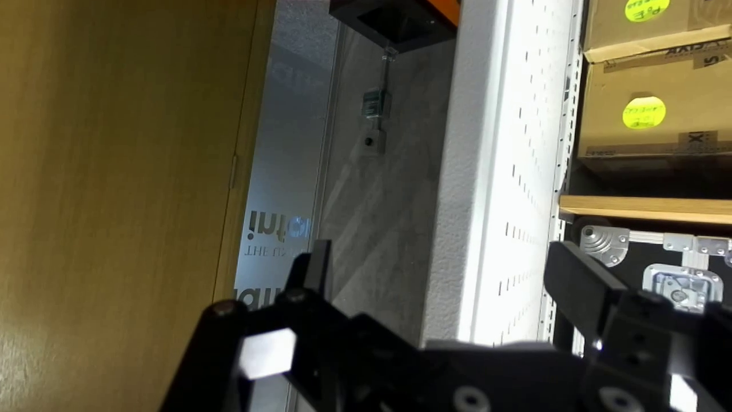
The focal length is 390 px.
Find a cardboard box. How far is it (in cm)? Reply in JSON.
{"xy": [649, 138], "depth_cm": 71.2}
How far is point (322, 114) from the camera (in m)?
1.566
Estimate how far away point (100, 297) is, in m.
0.976
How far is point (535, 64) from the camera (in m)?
0.307
